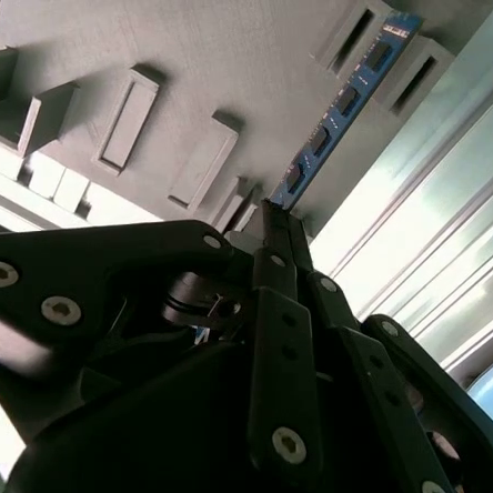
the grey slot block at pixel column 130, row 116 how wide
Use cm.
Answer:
A gripper closing on the grey slot block at pixel column 130, row 116 needs an opening of about 1.6 centimeters.
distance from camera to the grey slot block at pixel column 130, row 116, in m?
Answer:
The grey slot block at pixel column 130, row 116 has a depth from the camera of 0.233 meters.
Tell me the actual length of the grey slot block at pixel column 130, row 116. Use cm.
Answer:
Physically, the grey slot block at pixel column 130, row 116 is about 5.6 centimeters in length.
